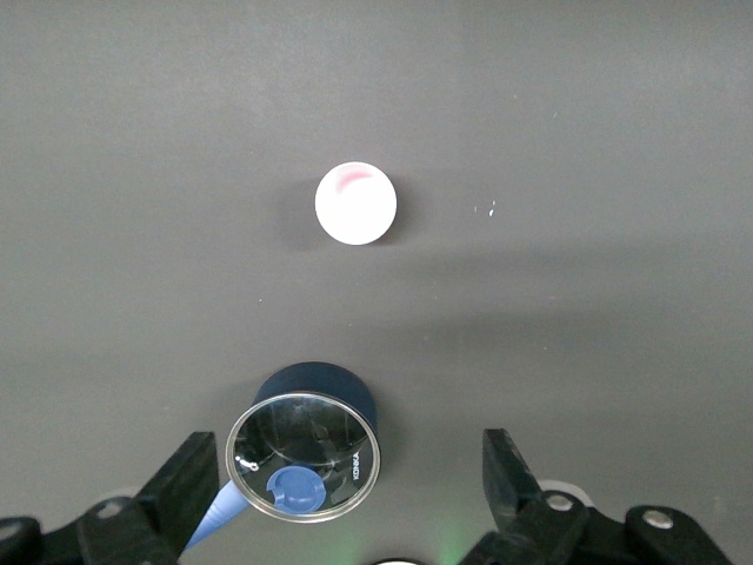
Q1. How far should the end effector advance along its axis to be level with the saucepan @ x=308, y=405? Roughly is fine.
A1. Around 34 centimeters to go.

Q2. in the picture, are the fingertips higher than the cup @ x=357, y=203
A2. No.

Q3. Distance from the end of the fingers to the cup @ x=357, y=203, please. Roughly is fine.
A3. The cup @ x=357, y=203 is 33 centimeters away.

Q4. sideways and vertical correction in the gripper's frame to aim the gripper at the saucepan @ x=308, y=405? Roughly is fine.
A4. It's 7 centimeters left and 10 centimeters down.

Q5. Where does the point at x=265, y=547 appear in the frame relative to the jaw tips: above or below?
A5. In the frame, the point at x=265, y=547 is below the jaw tips.

